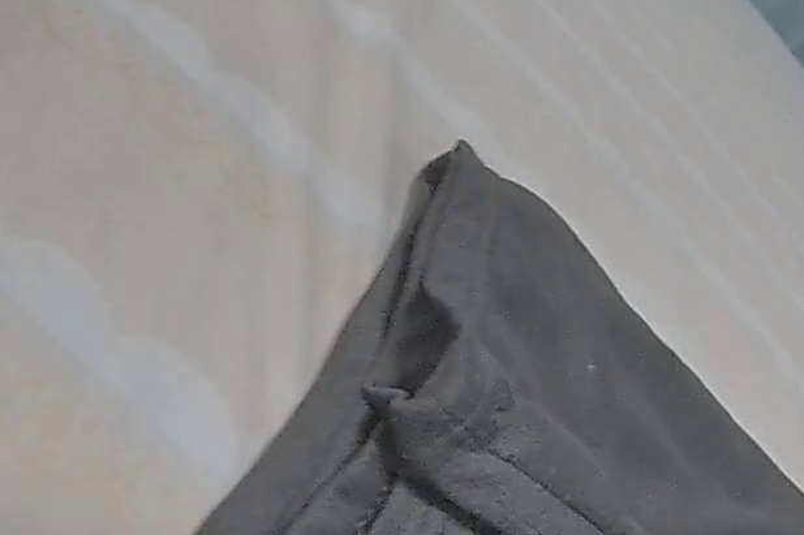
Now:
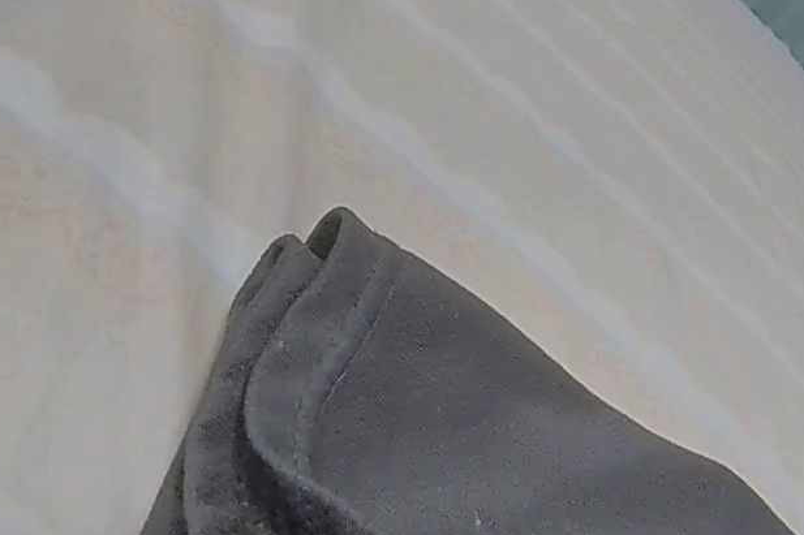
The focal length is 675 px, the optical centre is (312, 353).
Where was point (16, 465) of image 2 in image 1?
[181, 323]
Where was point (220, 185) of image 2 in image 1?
[332, 142]
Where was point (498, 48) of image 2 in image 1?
[552, 61]
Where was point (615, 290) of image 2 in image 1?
[639, 276]
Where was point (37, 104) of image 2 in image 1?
[193, 59]
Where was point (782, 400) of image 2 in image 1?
[780, 395]
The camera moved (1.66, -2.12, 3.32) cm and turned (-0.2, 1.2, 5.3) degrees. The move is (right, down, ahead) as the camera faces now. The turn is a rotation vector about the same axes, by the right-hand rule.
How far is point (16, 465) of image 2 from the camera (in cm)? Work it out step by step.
Match in image 1: (181, 323)
Lens distortion: too large to triangulate
Estimated depth ≈ 9.8 cm
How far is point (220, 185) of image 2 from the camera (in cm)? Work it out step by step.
Match in image 1: (332, 142)
Lens distortion: small
Without the rotation = (332, 142) rotated by (0.2, -1.2, -5.3) degrees = (298, 139)
Disparity in x = 298 − 220 = 78 px
Pixels from centre = 298 − 312 = -14 px
Depth = (focal length × move right − pixels from centre × move ahead) ÷ disparity = (675 × 1.66 − (-14) × 3.32) ÷ 78 = (1120.5 − (-46.48)) ÷ 78 = 1166.98 ÷ 78 = 15.0 cm
